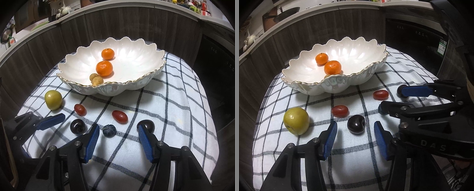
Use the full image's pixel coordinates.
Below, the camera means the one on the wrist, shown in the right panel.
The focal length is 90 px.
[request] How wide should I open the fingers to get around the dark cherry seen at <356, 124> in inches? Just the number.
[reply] 1.0
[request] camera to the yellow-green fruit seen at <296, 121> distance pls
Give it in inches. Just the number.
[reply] 4.4
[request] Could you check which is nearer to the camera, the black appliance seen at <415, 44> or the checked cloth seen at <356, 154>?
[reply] checked cloth
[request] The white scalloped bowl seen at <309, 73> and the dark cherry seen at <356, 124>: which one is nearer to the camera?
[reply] dark cherry
